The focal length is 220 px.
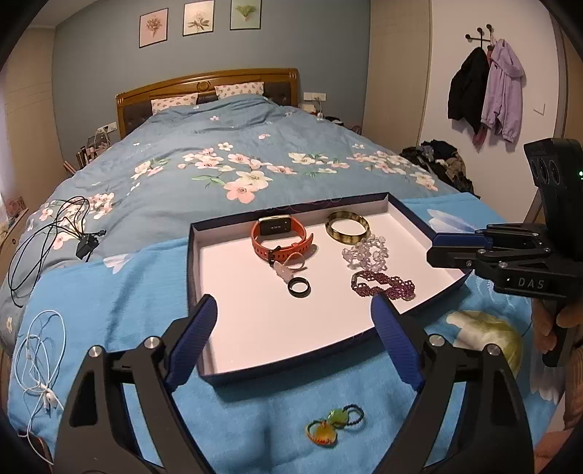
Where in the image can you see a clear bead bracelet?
(366, 251)

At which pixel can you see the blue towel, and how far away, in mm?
[109,310], 172 mm

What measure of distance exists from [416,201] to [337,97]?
227.9cm

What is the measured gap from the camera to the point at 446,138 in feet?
4.512

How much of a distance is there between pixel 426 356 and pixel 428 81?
7.044ft

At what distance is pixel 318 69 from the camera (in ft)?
6.087

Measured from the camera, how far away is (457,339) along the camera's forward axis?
16.7 cm

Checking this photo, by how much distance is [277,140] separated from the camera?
980 mm

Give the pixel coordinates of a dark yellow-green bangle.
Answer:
(347, 225)

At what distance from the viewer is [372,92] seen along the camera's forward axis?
6.670ft

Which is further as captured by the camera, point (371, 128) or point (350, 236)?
point (371, 128)

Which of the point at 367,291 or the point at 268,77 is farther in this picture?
the point at 268,77

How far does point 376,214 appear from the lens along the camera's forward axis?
33.7 centimetres

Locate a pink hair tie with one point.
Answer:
[289, 267]

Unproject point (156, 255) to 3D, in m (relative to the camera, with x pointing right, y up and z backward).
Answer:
(-0.176, -0.025, -0.249)

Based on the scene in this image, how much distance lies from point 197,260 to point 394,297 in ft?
0.723

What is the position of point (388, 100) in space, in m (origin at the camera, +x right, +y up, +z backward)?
(0.973, 1.382, -1.840)

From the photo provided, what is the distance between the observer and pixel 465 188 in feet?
3.997

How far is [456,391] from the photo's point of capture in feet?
0.408

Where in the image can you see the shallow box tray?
(198, 291)

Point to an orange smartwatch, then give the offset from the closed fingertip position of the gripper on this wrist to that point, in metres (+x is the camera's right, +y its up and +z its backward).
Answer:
(278, 237), offset (-0.018, 0.032, -0.153)

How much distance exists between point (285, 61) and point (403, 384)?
242.9 centimetres

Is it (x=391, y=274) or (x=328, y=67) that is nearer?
(x=391, y=274)
